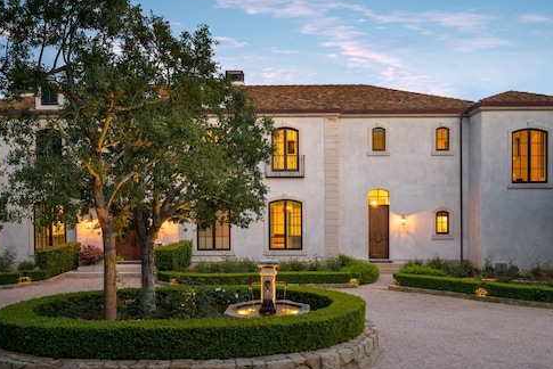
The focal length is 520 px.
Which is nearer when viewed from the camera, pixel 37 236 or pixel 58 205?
pixel 58 205

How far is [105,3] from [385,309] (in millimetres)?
9782

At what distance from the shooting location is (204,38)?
10.5m

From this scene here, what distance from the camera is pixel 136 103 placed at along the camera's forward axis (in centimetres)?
1026

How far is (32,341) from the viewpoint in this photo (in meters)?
7.90

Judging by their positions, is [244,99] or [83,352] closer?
[83,352]

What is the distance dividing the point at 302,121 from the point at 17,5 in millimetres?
13139

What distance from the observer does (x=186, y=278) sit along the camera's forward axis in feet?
53.8

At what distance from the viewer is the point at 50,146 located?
9.90 meters

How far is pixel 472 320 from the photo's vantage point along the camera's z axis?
478 inches

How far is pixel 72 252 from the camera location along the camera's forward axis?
1943cm

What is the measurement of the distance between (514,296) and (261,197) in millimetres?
7819

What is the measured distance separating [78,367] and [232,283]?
9.24 metres

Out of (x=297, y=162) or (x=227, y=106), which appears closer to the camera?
(x=227, y=106)

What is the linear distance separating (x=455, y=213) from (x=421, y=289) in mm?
6097

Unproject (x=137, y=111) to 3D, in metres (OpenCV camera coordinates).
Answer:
(-2.83, -1.49, 10.47)

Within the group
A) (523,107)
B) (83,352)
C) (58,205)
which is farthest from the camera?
(523,107)

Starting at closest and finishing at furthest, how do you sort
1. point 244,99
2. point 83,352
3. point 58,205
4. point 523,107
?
point 83,352, point 58,205, point 244,99, point 523,107

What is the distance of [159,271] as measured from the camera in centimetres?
1739

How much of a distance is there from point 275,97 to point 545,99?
34.1 feet

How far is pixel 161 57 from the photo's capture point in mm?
10356

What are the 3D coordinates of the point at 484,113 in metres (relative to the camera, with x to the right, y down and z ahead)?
(7.81, -2.67, 19.78)

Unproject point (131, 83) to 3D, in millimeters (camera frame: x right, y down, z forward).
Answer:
(-2802, -1947, 9988)
